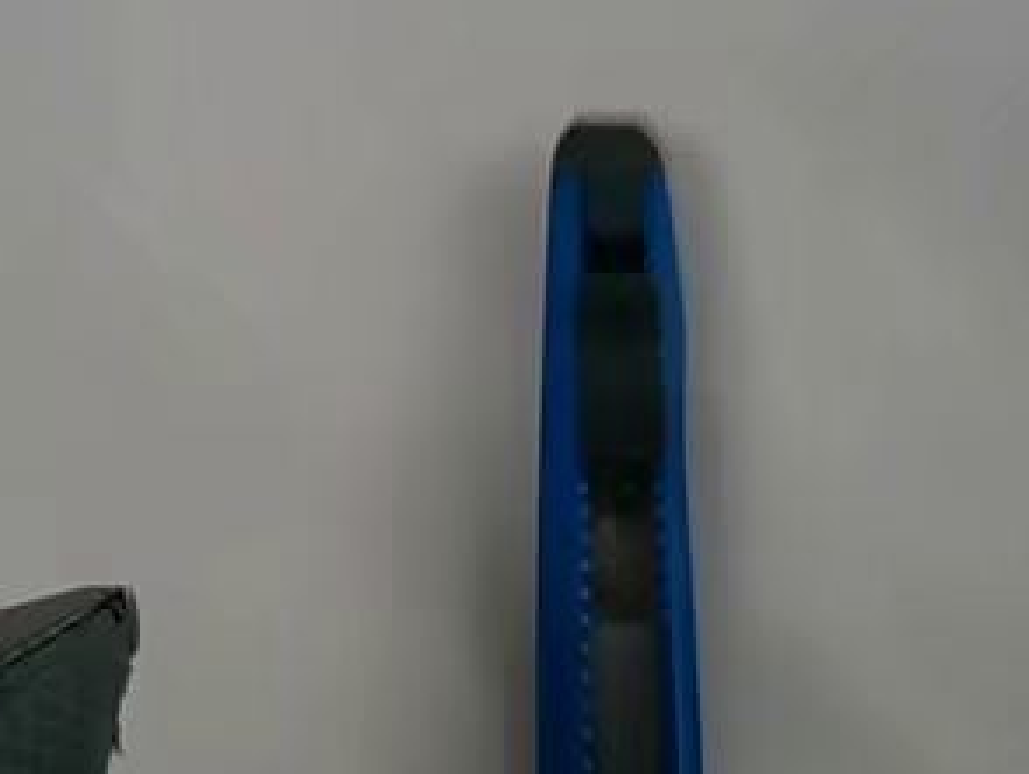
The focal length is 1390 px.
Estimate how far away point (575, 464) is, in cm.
15.1
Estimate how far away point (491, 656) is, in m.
0.14
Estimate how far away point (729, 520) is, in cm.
15.1
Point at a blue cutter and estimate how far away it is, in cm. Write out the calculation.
Pixel: (617, 639)
Opposite edges: (541, 724), (698, 717)
Size in pixels = √((698 − 541)² + (724 − 717)²) = 157 px
True size ≈ 1.6 cm
Distance from the camera = focal length × true size ÷ size in pixels = 1390 × 1.6 ÷ 157 = 14.2 cm
